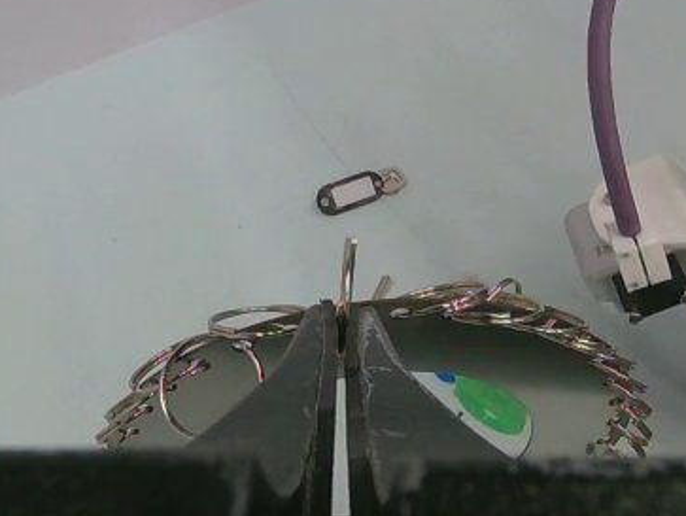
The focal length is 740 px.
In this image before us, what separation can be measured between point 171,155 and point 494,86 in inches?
10.32

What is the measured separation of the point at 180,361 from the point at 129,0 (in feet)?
1.93

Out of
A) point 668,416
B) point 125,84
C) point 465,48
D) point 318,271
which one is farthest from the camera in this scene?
point 125,84

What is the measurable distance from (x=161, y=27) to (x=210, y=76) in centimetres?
9.6

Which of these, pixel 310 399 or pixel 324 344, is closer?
pixel 310 399

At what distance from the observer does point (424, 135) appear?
55.5cm

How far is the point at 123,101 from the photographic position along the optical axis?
0.65m

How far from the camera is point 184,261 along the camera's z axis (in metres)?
0.52

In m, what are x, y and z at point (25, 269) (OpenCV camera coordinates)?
(-0.232, 0.008, 0.540)

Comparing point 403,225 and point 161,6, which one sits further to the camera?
point 161,6

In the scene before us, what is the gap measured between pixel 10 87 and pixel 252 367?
2.043 ft

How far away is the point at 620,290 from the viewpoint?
257 mm

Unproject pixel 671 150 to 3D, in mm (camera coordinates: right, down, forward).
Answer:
(225, -74, 500)

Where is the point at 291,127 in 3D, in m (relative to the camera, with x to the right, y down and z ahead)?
(-0.041, -0.104, 0.586)

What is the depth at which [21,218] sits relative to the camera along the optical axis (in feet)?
1.89

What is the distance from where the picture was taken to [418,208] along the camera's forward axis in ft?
1.67

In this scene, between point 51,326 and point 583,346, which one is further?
point 51,326

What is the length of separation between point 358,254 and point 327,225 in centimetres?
3.5

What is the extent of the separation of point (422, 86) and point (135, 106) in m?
0.25

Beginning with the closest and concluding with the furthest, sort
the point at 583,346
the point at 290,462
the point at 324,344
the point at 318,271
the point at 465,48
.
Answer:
the point at 290,462
the point at 324,344
the point at 583,346
the point at 318,271
the point at 465,48

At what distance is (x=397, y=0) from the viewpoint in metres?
0.67

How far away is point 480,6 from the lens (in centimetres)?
64.3

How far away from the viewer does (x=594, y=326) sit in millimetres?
427
